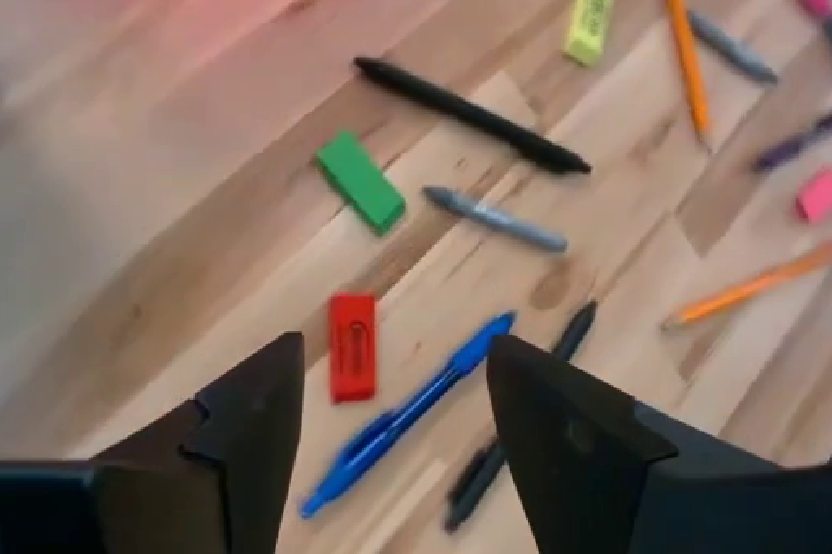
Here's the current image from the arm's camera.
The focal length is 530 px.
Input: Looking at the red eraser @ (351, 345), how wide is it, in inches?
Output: Edge to edge, the red eraser @ (351, 345) spans 0.8 inches.
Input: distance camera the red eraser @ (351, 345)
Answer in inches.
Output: The red eraser @ (351, 345) is at a depth of 9.7 inches.
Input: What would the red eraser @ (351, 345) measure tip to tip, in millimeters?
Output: The actual length of the red eraser @ (351, 345) is close to 51 millimeters.
